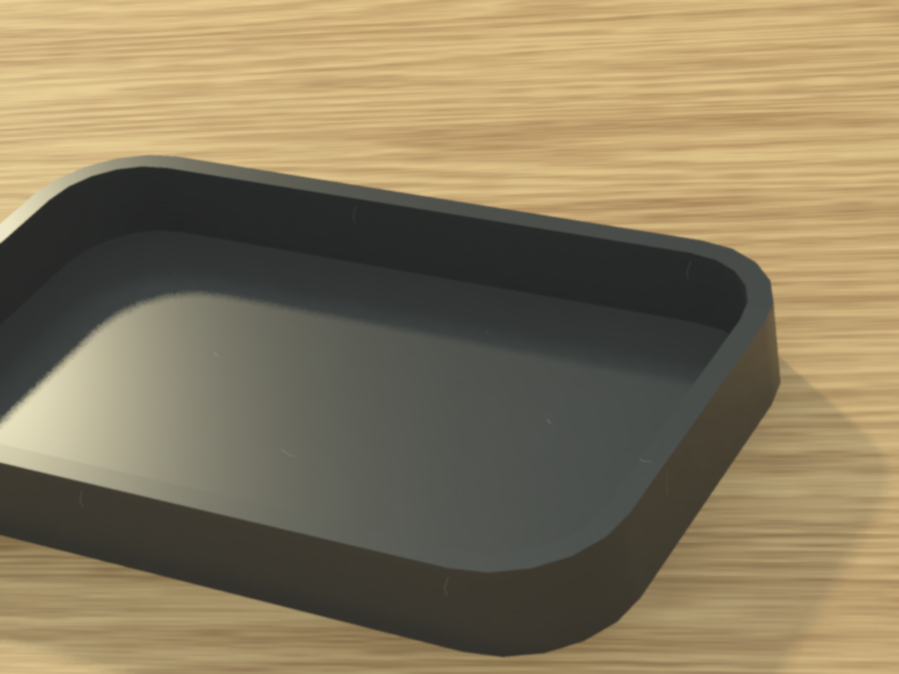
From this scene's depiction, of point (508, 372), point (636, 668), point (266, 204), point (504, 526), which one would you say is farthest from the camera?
point (266, 204)

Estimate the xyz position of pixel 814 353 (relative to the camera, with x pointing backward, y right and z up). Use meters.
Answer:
(-0.672, 0.095, -0.004)

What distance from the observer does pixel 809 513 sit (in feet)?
2.028

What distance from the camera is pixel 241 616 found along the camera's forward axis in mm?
617

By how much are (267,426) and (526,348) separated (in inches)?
2.84

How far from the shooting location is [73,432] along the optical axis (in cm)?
68.6

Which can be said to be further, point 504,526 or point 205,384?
point 205,384

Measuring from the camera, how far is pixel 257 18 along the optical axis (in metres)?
0.880

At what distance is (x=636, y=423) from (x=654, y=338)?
0.038m

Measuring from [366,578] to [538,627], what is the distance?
42 millimetres

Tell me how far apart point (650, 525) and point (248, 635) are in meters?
0.099

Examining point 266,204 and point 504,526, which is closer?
point 504,526

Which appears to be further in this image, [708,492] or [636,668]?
[708,492]

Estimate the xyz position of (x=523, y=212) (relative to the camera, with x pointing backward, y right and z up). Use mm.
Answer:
(-702, 20, 34)

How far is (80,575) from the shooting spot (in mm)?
639

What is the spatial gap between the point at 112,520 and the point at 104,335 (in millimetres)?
103

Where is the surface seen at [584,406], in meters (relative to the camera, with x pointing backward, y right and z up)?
(-0.662, 0.035, -0.018)

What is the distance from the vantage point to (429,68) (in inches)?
32.78

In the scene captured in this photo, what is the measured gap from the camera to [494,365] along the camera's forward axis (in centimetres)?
68.3

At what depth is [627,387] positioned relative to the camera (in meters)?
0.666

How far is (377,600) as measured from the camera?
59.9 centimetres

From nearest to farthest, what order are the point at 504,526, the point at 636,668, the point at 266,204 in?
the point at 636,668, the point at 504,526, the point at 266,204

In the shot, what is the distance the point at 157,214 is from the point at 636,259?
0.518 feet
